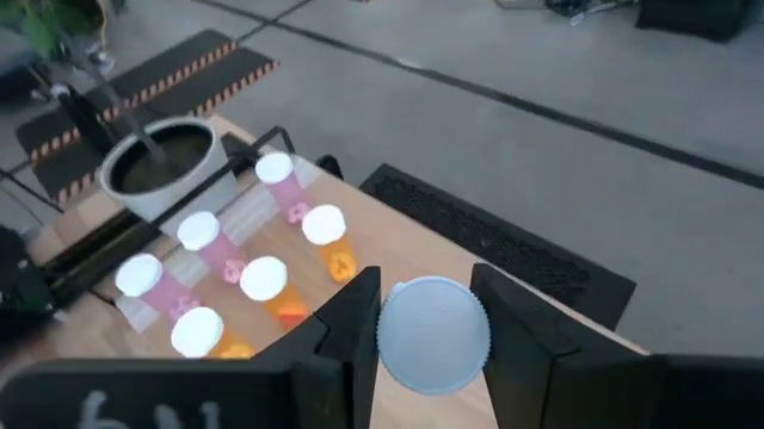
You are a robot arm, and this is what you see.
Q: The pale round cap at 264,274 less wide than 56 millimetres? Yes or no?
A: Yes.
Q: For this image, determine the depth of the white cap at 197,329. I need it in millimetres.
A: Close to 210 millimetres.
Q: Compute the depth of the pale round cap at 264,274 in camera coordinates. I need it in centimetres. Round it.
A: Somewhere near 23 centimetres.
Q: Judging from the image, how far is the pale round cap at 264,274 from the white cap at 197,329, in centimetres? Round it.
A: roughly 5 centimetres
